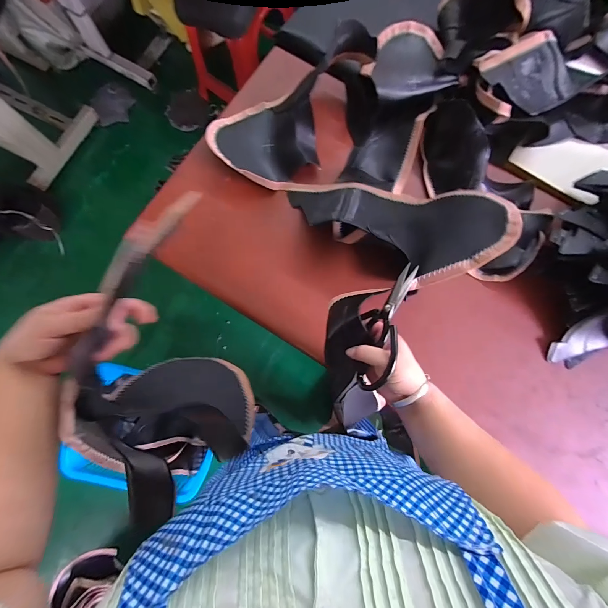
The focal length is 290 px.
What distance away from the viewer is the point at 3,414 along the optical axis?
11.00 inches

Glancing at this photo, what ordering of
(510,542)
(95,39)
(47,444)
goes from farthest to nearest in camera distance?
1. (95,39)
2. (47,444)
3. (510,542)

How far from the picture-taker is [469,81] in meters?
0.61

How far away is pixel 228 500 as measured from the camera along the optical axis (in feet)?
0.67

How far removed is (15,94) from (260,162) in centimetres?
203.8

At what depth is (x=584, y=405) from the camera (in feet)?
1.74

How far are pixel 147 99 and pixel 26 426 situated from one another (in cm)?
188.6

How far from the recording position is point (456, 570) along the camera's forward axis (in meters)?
0.17

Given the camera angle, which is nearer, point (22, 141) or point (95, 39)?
point (22, 141)

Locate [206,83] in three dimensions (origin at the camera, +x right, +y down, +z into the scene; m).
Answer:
(-0.485, -1.098, 1.456)

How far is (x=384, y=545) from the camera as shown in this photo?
177 millimetres

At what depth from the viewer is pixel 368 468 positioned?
23.1 cm

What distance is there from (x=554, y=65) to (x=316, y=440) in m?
0.81

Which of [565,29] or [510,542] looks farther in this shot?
[565,29]

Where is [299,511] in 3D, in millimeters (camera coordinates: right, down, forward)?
(-3, 140, 198)

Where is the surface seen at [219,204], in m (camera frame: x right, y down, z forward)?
(-0.169, -0.198, 0.586)

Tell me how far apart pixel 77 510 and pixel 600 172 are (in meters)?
1.94

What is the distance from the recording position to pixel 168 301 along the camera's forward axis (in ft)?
4.30

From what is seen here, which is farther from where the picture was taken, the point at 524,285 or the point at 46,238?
the point at 46,238

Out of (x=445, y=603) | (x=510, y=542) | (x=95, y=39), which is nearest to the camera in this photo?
(x=445, y=603)

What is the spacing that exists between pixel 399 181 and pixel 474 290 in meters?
0.26

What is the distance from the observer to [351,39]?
54.7 cm

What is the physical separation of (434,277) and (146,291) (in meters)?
1.23
